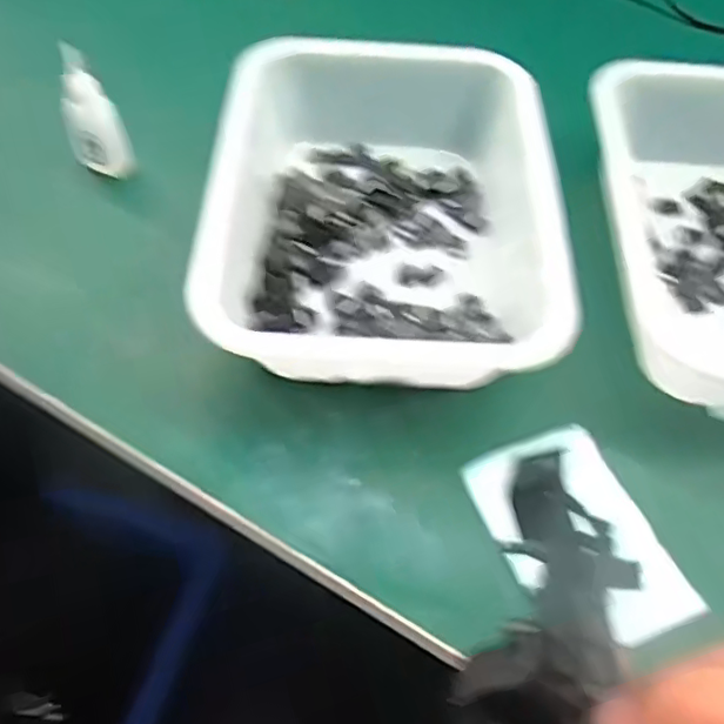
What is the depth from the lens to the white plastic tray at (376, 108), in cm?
40.1
